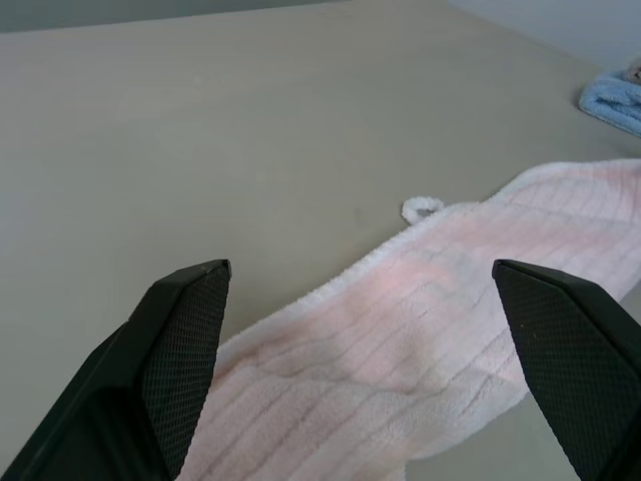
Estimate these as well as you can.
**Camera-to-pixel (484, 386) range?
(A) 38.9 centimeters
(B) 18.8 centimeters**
B

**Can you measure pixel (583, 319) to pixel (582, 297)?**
0.6 centimeters

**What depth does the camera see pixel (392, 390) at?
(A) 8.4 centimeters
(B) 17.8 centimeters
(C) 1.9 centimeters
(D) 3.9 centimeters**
B

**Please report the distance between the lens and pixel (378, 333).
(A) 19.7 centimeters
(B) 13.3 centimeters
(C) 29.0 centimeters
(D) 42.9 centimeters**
A

